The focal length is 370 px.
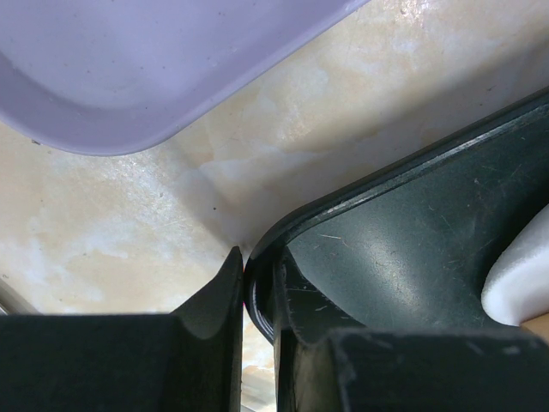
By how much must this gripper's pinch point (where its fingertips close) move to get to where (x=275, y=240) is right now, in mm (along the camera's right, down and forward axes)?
(6, -6, -8)

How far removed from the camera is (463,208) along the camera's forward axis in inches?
6.00

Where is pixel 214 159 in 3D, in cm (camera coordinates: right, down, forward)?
(-2.1, -1.6, 12.7)

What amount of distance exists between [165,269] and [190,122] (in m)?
0.066

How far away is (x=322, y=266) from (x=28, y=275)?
0.393 ft

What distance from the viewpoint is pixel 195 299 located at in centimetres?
9.4

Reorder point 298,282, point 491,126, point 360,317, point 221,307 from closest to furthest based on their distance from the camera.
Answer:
point 221,307 → point 298,282 → point 491,126 → point 360,317

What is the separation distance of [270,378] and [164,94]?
162 millimetres

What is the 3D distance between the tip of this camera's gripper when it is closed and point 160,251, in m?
0.040

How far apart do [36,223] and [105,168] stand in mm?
36

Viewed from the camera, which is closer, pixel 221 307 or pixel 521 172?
pixel 221 307

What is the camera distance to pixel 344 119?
4.97 inches

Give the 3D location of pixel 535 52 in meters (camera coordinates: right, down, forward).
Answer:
(0.085, -0.050, 0.123)

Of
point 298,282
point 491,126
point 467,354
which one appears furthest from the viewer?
point 491,126

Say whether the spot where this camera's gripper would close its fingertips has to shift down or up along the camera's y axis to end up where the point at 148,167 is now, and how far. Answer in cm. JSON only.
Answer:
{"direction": "up", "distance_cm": 3.2}

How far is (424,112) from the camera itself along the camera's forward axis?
0.129m

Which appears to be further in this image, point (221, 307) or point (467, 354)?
point (221, 307)

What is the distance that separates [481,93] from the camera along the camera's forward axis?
12.8 centimetres

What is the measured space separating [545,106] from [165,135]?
13.0 cm

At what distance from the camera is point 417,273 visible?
17.0cm

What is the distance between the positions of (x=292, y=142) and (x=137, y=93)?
52mm

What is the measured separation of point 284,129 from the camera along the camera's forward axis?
0.125 metres

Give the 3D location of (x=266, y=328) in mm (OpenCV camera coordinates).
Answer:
(-4, 53, 161)

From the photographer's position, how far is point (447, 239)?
0.526 ft

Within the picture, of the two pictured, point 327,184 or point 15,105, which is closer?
point 15,105

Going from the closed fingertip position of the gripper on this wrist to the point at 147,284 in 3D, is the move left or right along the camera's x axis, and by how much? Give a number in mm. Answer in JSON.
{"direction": "left", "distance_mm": 48}

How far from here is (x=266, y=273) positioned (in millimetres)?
146
